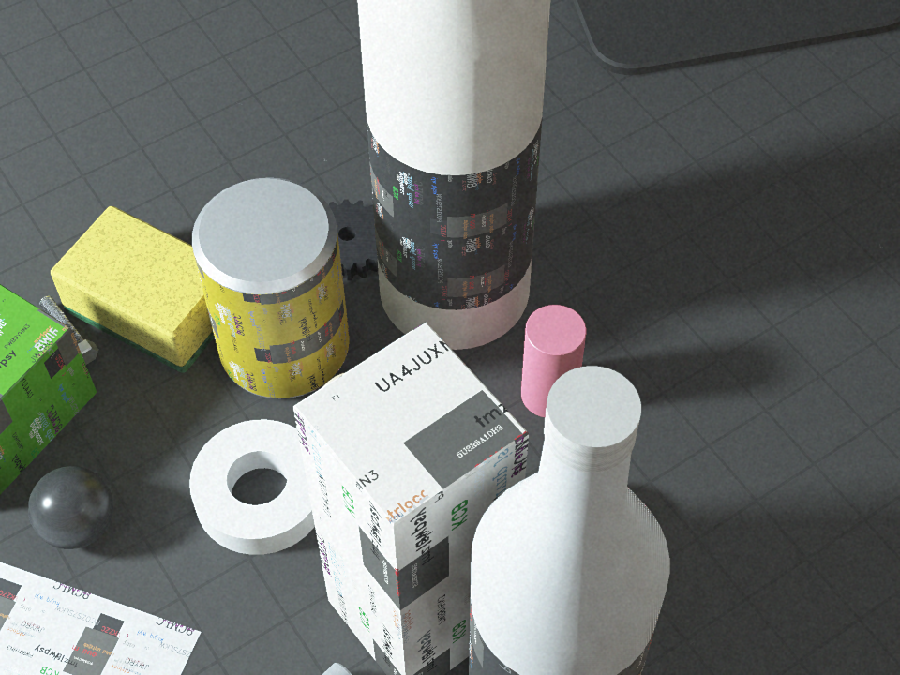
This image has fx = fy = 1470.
In this image, the depth of the bolt @ (84,345) is roughly 82.3 centimetres.
From where the picture was taken, the surface at (244,316) is about 74.8 centimetres away.
From the look of it, the box @ (406,495) is 56.5 centimetres from the camera.
The estimated depth of the sponge @ (137,288) from the camera is 81.2 centimetres.
